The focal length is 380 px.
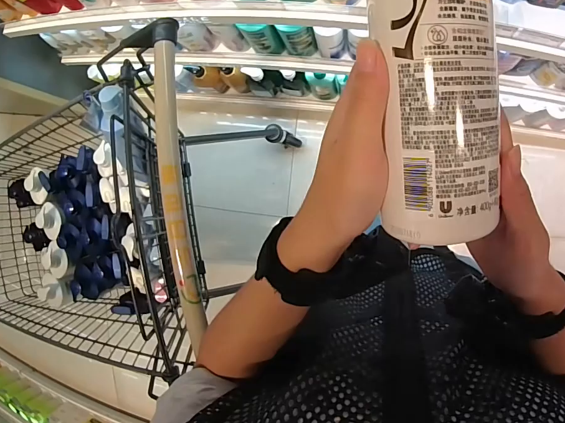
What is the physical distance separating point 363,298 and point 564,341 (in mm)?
200

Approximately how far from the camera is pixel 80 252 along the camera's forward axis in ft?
2.698

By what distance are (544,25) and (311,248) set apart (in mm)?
693

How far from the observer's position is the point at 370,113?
16.8 centimetres

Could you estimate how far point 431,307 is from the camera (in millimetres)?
344

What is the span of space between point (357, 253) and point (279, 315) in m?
0.088

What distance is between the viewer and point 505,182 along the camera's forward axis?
0.171 meters

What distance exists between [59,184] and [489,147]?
3.103 feet

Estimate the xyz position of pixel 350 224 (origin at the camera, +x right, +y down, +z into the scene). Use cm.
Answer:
(3.5, 0.7, 19.3)

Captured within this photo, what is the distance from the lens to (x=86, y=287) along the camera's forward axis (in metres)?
0.823

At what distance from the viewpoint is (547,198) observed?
1.228m

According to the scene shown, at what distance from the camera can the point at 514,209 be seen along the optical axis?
17.3 centimetres

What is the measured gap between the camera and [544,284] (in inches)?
7.48

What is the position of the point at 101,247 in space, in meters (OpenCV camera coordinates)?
(-0.431, 0.095, 0.830)

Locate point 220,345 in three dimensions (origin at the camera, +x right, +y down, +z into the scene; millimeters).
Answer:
(-56, 113, 310)

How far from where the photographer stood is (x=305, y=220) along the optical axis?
213mm
